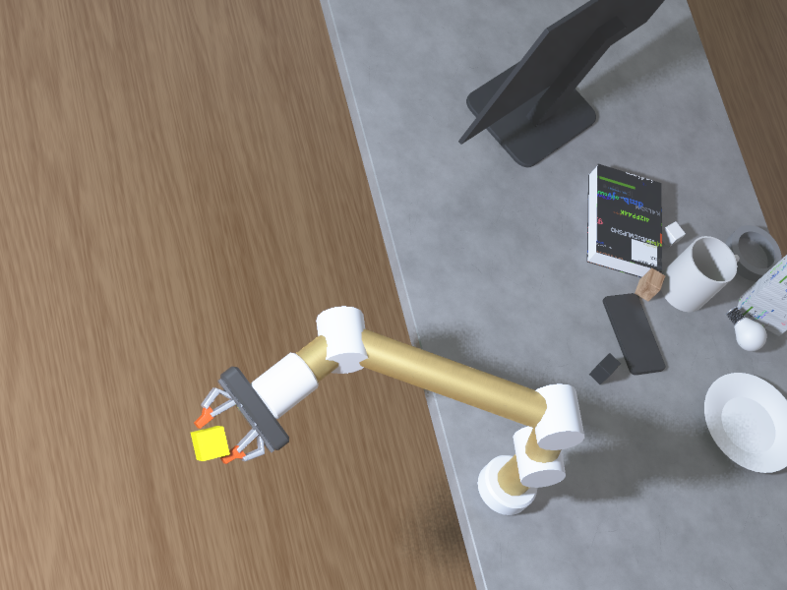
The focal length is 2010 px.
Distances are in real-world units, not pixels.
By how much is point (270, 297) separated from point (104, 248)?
0.344 metres

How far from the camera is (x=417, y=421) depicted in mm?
4015

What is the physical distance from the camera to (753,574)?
3.280 m

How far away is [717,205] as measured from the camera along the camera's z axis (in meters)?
3.645

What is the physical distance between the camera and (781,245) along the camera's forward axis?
4.641m

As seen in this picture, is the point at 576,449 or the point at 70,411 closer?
the point at 576,449

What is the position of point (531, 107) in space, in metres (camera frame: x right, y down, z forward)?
(0.245, -0.332, 3.567)

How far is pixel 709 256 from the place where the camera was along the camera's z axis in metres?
3.492

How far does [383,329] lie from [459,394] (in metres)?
1.182

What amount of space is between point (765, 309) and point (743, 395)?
0.545ft

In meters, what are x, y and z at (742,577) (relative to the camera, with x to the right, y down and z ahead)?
(0.566, 0.459, 3.268)

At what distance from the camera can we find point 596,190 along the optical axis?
11.503ft

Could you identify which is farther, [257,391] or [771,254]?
[771,254]

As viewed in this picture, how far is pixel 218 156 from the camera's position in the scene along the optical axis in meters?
4.135

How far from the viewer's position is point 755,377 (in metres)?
3.463

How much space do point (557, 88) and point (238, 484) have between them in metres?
0.971

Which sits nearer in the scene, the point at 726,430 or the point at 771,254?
the point at 726,430
